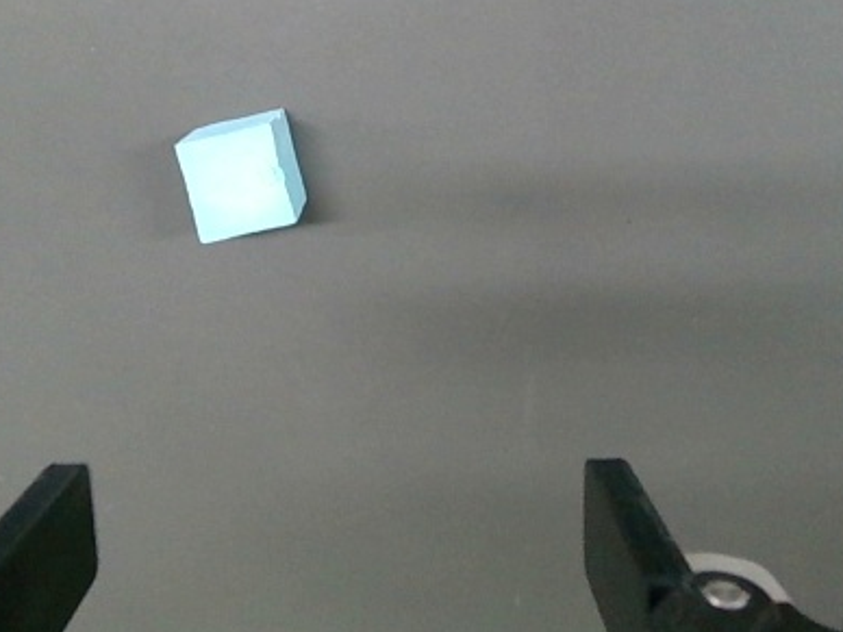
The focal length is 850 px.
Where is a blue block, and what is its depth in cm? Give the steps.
Pixel: (242, 172)
Edges: (187, 190), (297, 163)
Span in pixels = √((297 − 187)² + (190 − 163)²) = 113 px
Real span ≈ 6.6 cm
Distance from the camera = focal length × real span ÷ span in pixels = 850 × 6.6 ÷ 113 = 49.6 cm
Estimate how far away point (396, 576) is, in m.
0.619
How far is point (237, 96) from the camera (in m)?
0.540
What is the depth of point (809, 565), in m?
0.612
